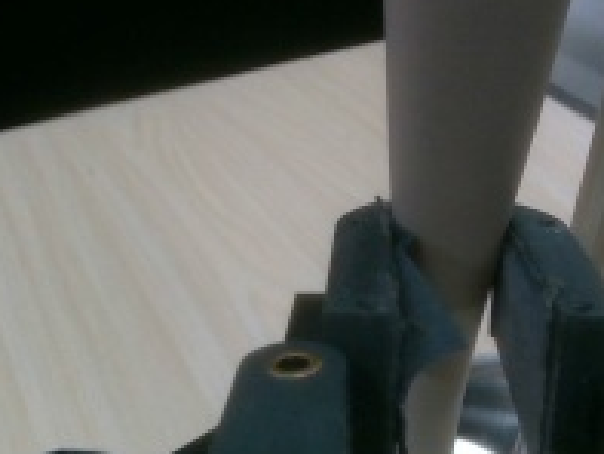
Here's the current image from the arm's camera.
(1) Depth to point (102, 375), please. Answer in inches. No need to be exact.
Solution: That's 15 in.
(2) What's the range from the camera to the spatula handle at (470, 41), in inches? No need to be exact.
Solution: About 3 in from the camera.
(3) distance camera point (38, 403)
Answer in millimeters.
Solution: The camera is 366 mm from point (38, 403).
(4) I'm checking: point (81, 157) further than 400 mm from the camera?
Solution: yes
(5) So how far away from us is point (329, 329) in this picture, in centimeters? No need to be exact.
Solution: The depth is 8 cm.
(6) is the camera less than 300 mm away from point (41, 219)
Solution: no
